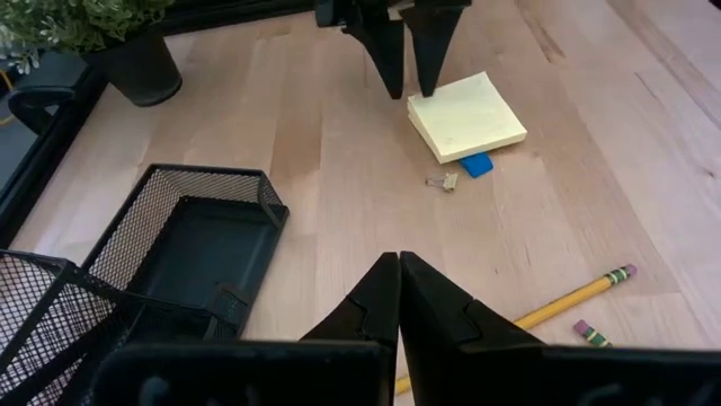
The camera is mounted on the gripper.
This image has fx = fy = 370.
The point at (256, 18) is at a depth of 19.6 inches.
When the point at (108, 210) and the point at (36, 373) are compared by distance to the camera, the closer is the point at (36, 373).
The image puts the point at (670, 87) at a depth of 12.7 inches.
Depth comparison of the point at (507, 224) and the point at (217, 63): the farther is the point at (217, 63).
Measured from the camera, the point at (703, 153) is 10.9 inches away.
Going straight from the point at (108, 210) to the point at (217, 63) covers 8.7 inches.
